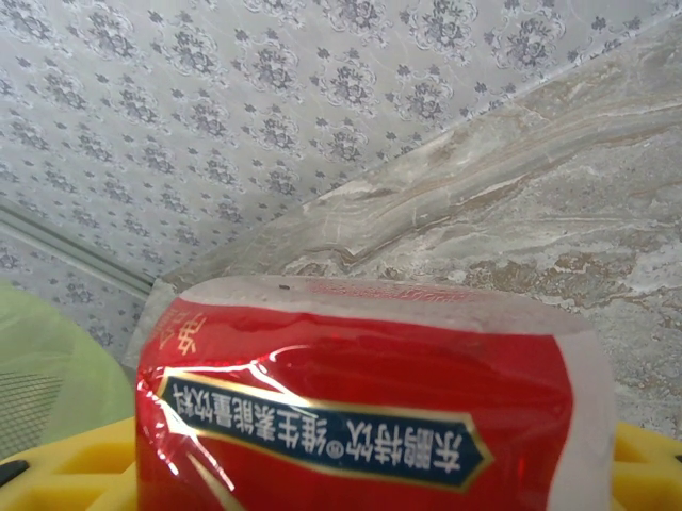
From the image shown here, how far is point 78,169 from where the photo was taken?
0.610 m

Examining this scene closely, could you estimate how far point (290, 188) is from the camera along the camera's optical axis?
603 mm

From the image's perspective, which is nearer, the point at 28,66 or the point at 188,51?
the point at 188,51

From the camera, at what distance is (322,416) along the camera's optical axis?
4.5 centimetres

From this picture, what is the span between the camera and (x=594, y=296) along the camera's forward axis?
280 millimetres

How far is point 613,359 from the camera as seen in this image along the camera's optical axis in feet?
0.835

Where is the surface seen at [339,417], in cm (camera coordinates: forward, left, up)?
(4.5, 0.0, -1.7)

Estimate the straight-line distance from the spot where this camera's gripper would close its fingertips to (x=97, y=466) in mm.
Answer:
49

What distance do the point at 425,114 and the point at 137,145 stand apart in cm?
38.3

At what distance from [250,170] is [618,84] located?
431 mm

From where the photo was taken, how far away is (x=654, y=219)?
0.281 meters

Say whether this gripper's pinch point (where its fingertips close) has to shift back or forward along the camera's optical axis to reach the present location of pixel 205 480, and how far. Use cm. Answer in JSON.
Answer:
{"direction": "back", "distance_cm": 4.6}

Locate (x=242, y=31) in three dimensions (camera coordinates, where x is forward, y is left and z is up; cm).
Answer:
(42.4, 10.3, 23.1)

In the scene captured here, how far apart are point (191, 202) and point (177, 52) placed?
24.8 cm

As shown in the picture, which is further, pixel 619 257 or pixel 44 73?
pixel 44 73

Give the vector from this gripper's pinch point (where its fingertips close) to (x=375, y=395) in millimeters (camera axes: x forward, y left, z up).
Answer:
(-49, -3, 20)

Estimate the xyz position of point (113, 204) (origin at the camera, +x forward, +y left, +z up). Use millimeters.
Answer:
(669, 371, 83)

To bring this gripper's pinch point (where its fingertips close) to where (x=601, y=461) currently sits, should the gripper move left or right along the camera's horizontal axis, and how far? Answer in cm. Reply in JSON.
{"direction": "right", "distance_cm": 2.9}

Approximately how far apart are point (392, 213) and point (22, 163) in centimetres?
55.7

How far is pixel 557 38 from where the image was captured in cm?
40.2

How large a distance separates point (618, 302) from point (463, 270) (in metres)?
0.120

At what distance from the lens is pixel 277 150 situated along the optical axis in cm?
54.8

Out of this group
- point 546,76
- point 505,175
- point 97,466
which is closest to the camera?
point 97,466

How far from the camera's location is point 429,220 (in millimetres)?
417

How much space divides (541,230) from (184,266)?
0.612 meters

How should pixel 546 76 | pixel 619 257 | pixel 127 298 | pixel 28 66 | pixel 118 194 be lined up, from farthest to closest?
1. pixel 127 298
2. pixel 118 194
3. pixel 28 66
4. pixel 546 76
5. pixel 619 257

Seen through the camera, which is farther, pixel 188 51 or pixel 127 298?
pixel 127 298
